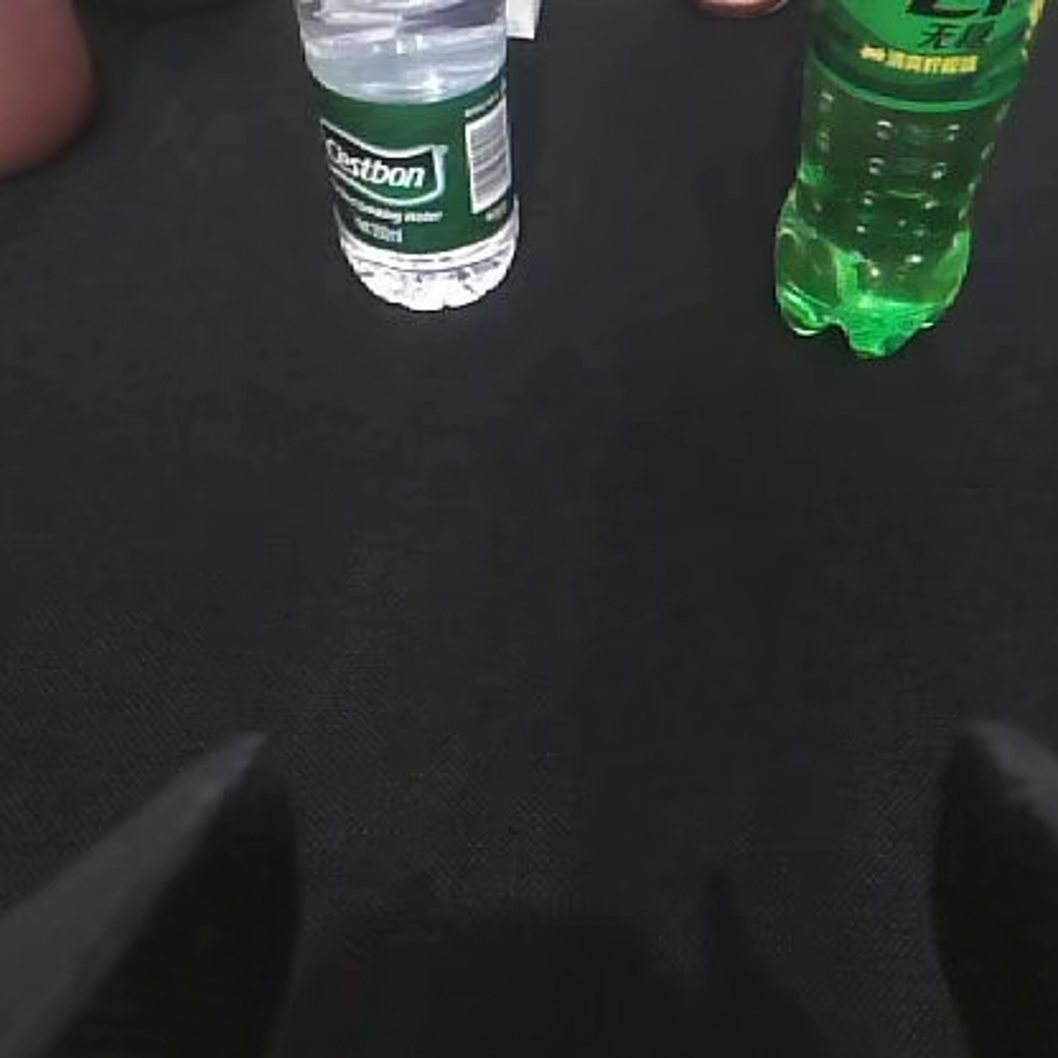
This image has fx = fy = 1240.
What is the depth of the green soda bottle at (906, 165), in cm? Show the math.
Physical span: about 4.2 cm
Opposite edges: (799, 134), (978, 186)
Apparent span = sqrt((978 - 799)^2 + (186 - 134)^2) = 186 px
Depth = focal length * physical span / apparent span = 1240 * 4.2 / 186 = 28.0 cm
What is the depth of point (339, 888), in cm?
23.9
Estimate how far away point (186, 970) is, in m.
0.088
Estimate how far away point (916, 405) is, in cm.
32.6
